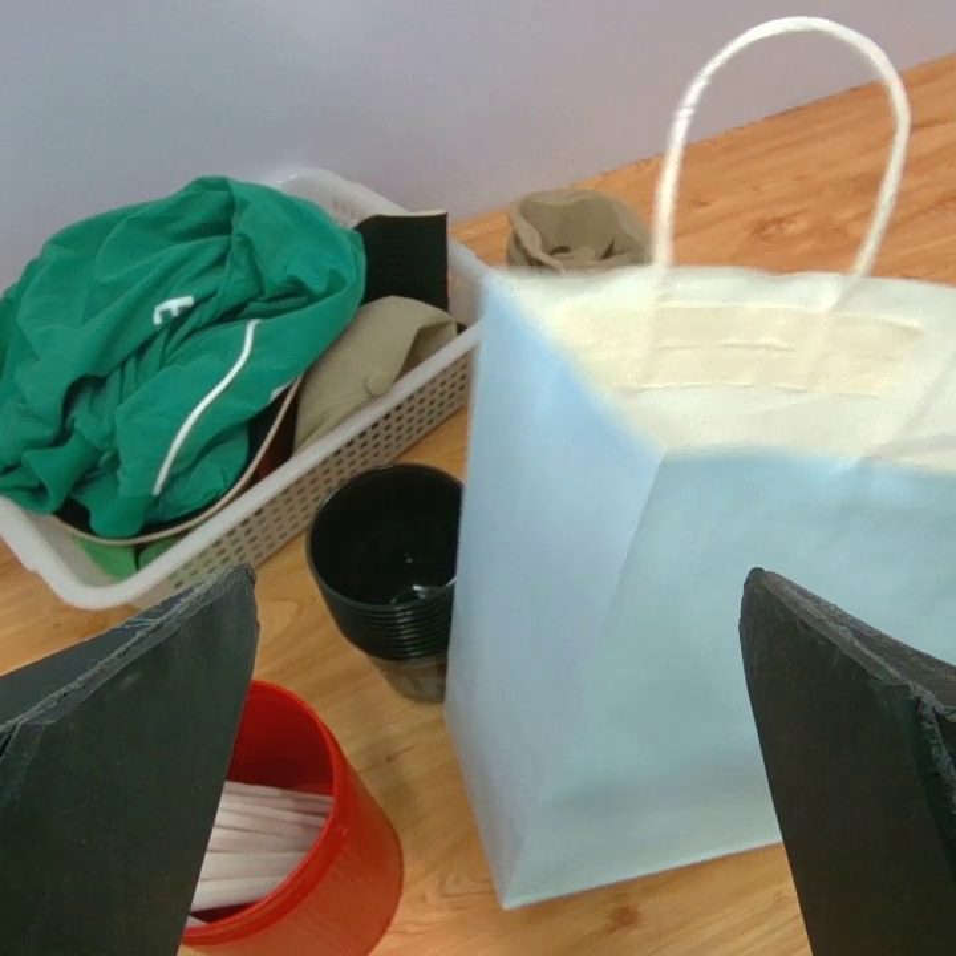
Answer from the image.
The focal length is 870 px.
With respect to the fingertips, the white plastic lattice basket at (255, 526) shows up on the left side of the frame.
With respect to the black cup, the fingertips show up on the right side of the frame.
